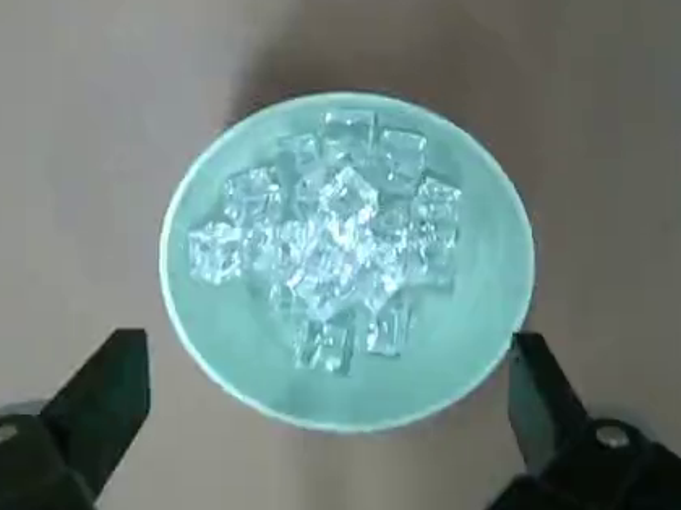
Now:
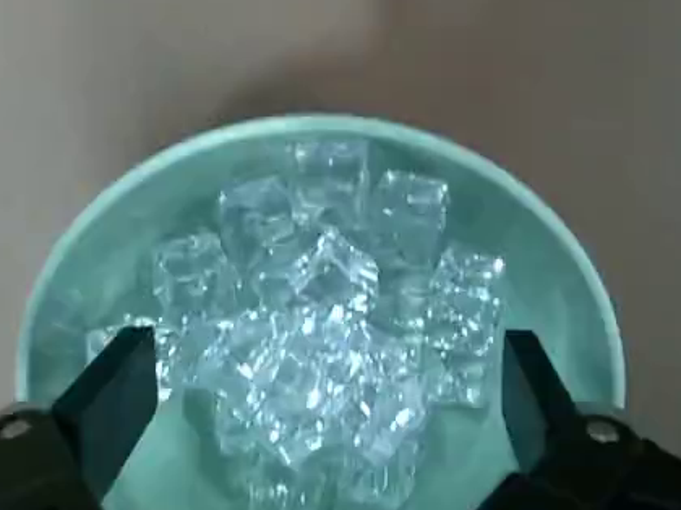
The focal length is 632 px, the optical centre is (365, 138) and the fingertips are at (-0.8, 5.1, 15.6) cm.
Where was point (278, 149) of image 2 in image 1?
[314, 115]
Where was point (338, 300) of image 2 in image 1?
[351, 212]
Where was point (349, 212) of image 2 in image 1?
[362, 159]
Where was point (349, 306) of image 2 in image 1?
[358, 215]
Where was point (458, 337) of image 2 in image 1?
[430, 241]
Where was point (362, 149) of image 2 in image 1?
[370, 115]
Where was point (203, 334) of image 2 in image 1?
[266, 240]
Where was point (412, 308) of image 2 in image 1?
[400, 221]
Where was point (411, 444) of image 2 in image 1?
[403, 310]
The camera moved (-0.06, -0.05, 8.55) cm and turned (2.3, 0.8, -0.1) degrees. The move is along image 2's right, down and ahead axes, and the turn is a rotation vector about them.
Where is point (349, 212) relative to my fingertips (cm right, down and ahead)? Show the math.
Same point in image 1: (362, 159)
Lens distortion: small
Corrected for the turn = (362, 159) rotated by (-2.3, -0.8, 0.1) degrees = (353, 184)
Disparity in y = 184 - 212 = -28 px
Pixels from centre = 184 - 138 = 46 px
Depth = (focal length · move down - pixels from centre · move ahead) / disparity = (632 · (-0.05) - 46 · 8.55) / (-28) = (-31.6 - 393.3) / (-28) = -424.9 / (-28) = 15.2 cm
Right of the camera = (x - centre x) · depth / focal length = (349 - 365) · 15.2 / 632 = -0.4 cm
Down from the camera = (y - centre y) · depth / focal length = (212 - 138) · 15.2 / 632 = 1.8 cm
Offset = (right, down, depth) - fingertips = (-0.4, 1.8, 15.2) - (-0.8, 5.1, 15.6) = (0.4, -3.3, -0.4) cm
Would the fingertips close on that exact spot? no
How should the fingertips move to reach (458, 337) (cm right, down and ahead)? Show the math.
Same point in image 1: (430, 241)
Lens distortion: small
Corrected for the turn = (430, 241) rotated by (-2.3, -0.8, 0.1) degrees = (421, 267)
Disparity in y = 267 - 337 = -70 px
Pixels from centre = 267 - 138 = 129 px
Depth = (focal length · move down - pixels from centre · move ahead) / disparity = (632 · (-0.05) - 129 · 8.55) / (-70) = (-31.6 - 1102.95) / (-70) = -1134.55 / (-70) = 16.2 cm
Right of the camera = (x - centre x) · depth / focal length = (458 - 365) · 16.2 / 632 = 2.4 cm
Down from the camera = (y - centre y) · depth / focal length = (337 - 138) · 16.2 / 632 = 5.1 cm
Offset = (right, down, depth) - fingertips = (2.4, 5.1, 16.2) - (-0.8, 5.1, 15.6) = (3.2, 0.0, 0.6) cm
Would the fingertips close on that exact spot? maybe
